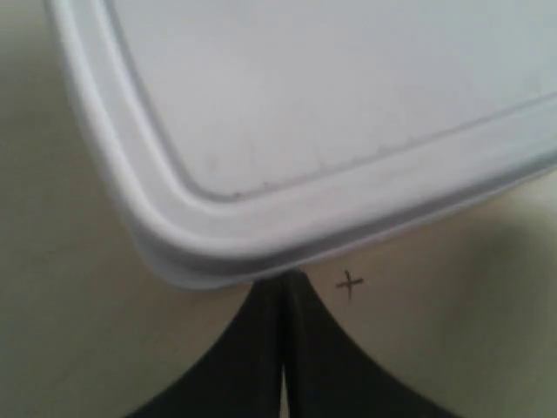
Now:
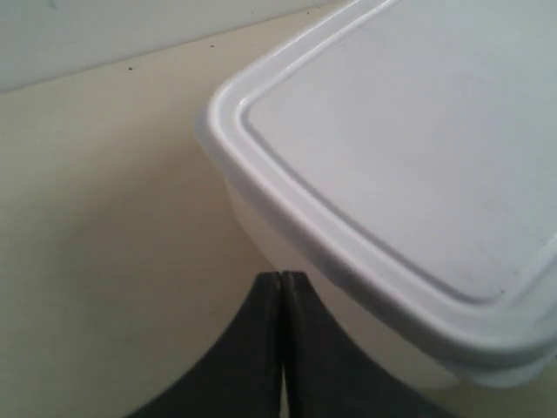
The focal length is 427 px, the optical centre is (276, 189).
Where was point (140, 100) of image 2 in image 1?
out of view
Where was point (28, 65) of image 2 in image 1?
out of view
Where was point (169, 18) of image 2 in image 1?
out of view
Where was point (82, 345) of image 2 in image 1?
out of view
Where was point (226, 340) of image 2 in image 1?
on the gripper
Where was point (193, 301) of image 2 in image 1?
out of view
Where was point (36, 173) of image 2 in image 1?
out of view
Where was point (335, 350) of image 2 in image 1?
on the gripper
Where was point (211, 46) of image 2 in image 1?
out of view
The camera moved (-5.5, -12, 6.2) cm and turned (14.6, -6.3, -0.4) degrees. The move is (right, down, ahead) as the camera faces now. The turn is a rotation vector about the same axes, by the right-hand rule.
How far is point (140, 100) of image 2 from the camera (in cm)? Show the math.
Match in image 1: out of view, so can't triangulate
Depth ~ 24.4 cm
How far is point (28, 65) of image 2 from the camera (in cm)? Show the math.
Match in image 1: out of view, so can't triangulate
Depth ~ 24.5 cm
